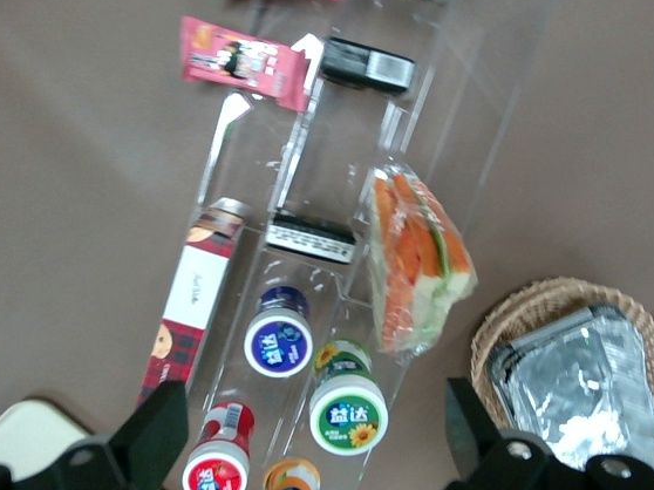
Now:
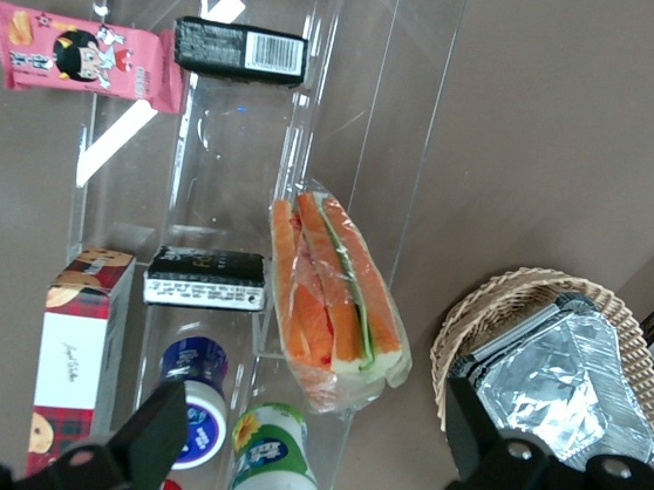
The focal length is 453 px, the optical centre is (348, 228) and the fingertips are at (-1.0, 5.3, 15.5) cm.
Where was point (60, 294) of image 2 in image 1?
[198, 233]
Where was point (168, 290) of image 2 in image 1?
[284, 235]
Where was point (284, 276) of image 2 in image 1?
[383, 223]
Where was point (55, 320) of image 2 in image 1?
[191, 252]
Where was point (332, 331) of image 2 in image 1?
[419, 258]
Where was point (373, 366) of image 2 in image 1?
[448, 283]
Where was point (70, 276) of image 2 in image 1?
[204, 222]
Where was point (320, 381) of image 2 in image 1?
[402, 300]
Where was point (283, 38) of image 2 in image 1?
[397, 58]
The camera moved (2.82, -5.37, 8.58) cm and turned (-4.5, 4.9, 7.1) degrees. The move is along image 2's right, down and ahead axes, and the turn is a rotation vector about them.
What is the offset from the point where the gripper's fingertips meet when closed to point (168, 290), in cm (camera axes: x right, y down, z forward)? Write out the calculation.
Match in image 1: (284, 235)
Lens distortion: small
With the camera's turn undone = (284, 235) rotated by (4.5, -4.9, -7.1) degrees = (243, 210)
Disparity in y = 210 - 290 = -80 px
Pixels from centre = 210 - 228 = -18 px
Depth = (focal length * move down - pixels from centre * move ahead) / disparity = (453 * (-5.37) - (-18) * 8.58) / (-80) = (-2432.61 - (-154.44)) / (-80) = -2278.17 / (-80) = 28.5 cm
Right of the camera = (x - centre x) * depth / focal length = (168 - 348) * 28.5 / 453 = -11.3 cm
Down from the camera = (y - centre y) * depth / focal length = (290 - 228) * 28.5 / 453 = 3.9 cm
From the fingertips = (right, down, depth) - fingertips = (-11.3, 3.9, 28.5) - (-1.0, 5.3, 15.5) = (-10.3, -1.4, 13.0) cm
Would closing now pinch that exact spot? no
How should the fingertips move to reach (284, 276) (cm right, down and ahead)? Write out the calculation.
Match in image 1: (383, 223)
Lens distortion: small
With the camera's turn undone = (383, 223) rotated by (4.5, -4.9, -7.1) degrees = (341, 186)
Disparity in y = 186 - 276 = -90 px
Pixels from centre = 186 - 228 = -42 px
Depth = (focal length * move down - pixels from centre * move ahead) / disparity = (453 * (-5.37) - (-42) * 8.58) / (-90) = (-2432.61 - (-360.36)) / (-90) = -2072.25 / (-90) = 23.0 cm
Right of the camera = (x - centre x) * depth / focal length = (284 - 348) * 23.0 / 453 = -3.2 cm
Down from the camera = (y - centre y) * depth / focal length = (276 - 228) * 23.0 / 453 = 2.4 cm
From the fingertips = (right, down, depth) - fingertips = (-3.2, 2.4, 23.0) - (-1.0, 5.3, 15.5) = (-2.2, -2.9, 7.5) cm
Would closing now pinch that exact spot? no
